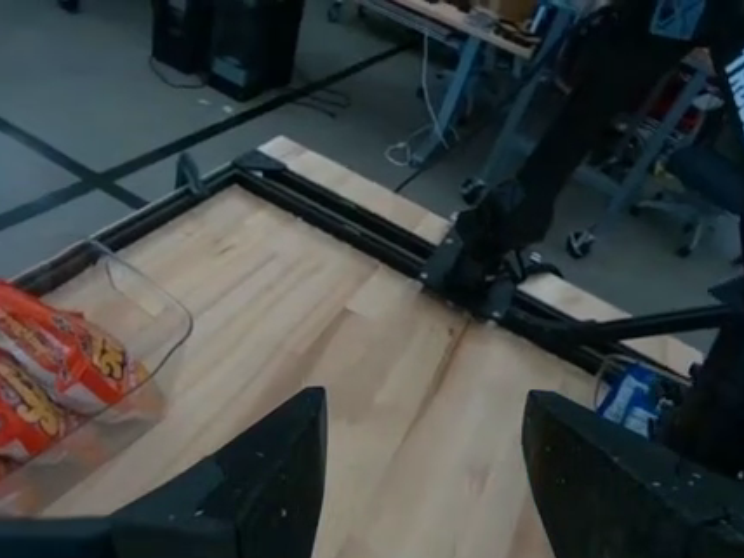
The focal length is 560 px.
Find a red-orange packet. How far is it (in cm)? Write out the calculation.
Location: (73, 357)
Edges: (30, 370), (83, 317)
Span in pixels = sqrt((83 - 30)^2 + (370 - 317)^2) = 75 px
Real span ≈ 5.8 cm
Distance = focal length * real span / span in pixels = 560 * 5.8 / 75 = 43.3 cm
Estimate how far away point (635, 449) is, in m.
0.077
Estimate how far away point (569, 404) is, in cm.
9.7
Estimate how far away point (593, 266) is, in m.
2.968
